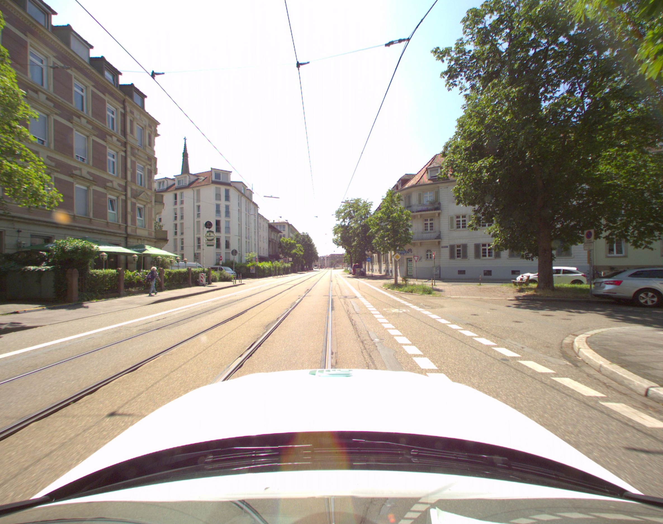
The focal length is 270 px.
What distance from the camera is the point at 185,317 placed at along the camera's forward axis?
893 cm

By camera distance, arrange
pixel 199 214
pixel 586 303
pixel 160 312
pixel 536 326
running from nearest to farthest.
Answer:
pixel 536 326 → pixel 160 312 → pixel 586 303 → pixel 199 214

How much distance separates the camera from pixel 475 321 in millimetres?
7806

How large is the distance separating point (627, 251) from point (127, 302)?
38.6 m

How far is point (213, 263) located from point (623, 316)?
4599 cm

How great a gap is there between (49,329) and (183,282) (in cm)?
1381

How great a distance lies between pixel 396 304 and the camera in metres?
11.2

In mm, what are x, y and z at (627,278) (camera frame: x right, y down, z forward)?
(11009, 604, 10274)

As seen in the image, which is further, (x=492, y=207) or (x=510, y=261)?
(x=510, y=261)

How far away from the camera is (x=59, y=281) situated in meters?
11.4

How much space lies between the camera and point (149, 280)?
578 inches

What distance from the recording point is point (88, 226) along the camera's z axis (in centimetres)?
1882

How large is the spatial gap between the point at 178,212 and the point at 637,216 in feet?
178

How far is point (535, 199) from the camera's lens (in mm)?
13938

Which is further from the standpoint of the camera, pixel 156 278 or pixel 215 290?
pixel 215 290

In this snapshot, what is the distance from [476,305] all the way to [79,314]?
1506 centimetres

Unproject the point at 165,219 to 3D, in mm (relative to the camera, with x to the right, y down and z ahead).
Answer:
(-30095, -7469, 48669)

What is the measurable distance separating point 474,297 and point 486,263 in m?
18.6

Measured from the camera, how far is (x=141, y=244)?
23.8m

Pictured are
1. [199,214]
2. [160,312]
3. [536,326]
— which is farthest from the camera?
[199,214]

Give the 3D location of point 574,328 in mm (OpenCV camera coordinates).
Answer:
(6095, 1641, 6873)

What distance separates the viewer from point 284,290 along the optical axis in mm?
18796

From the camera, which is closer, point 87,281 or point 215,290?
point 87,281
